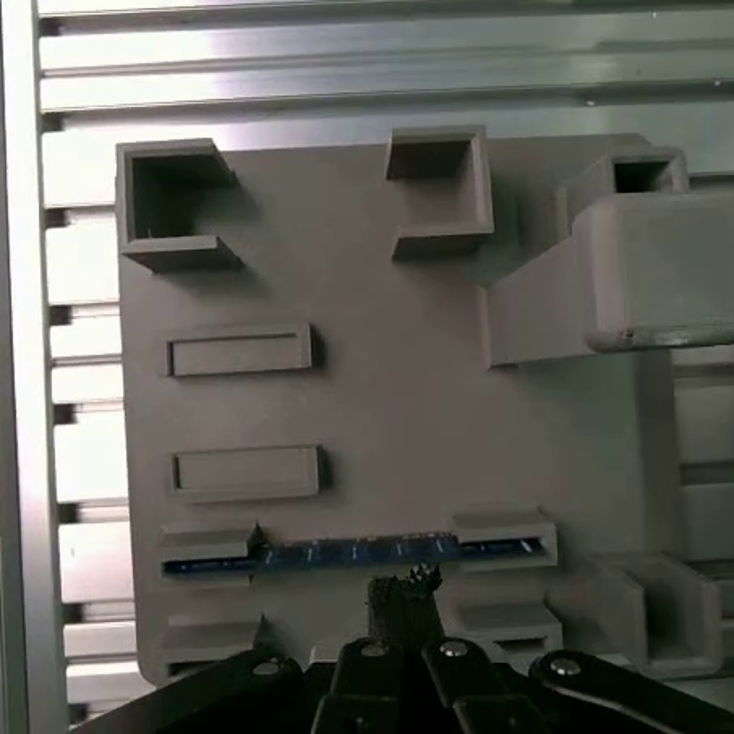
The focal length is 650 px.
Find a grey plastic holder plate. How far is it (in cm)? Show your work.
Pixel: (315, 394)
Endpoints: (127, 421), (671, 396)
Apparent size = √((671 - 127)² + (421 - 396)²) = 545 px
Actual size ≈ 21.7 cm
Depth = focal length × actual size / apparent size = 650 × 21.7 / 545 = 25.9 cm
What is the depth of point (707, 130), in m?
0.267
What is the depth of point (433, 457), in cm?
25.3
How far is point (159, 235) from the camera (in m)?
0.236
